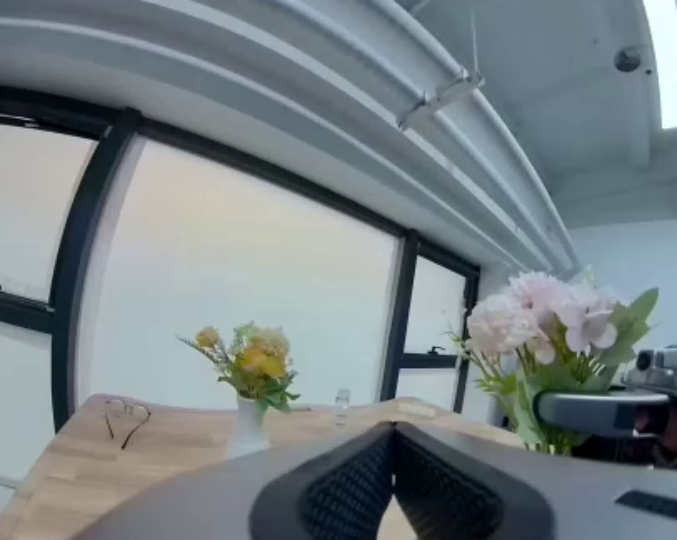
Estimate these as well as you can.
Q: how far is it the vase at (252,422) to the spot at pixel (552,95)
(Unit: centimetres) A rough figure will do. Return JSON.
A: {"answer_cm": 289}
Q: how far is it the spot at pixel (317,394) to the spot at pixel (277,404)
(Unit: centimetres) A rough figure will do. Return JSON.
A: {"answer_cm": 97}
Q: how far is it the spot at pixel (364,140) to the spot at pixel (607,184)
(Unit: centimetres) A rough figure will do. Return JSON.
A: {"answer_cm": 300}
